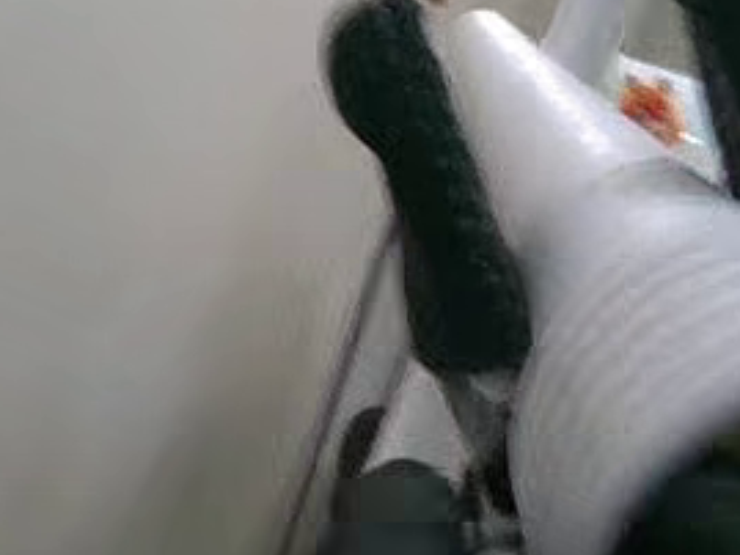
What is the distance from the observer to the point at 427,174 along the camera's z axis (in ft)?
0.425

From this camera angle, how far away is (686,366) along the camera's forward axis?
0.273 ft

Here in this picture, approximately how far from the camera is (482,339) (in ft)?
0.378

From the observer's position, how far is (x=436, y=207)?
12.8cm
